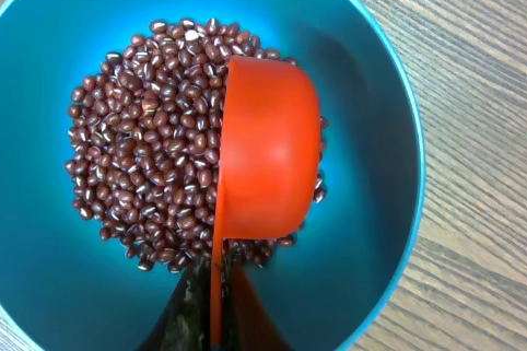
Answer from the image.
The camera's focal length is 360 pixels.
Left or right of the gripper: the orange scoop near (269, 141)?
right
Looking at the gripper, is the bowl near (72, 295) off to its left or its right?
left
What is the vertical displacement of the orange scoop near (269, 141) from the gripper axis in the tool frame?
34 mm up
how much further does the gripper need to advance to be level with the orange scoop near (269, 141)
roughly 18 mm
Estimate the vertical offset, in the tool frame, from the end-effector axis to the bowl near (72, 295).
50 mm down
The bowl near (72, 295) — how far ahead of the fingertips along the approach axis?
roughly 42 mm
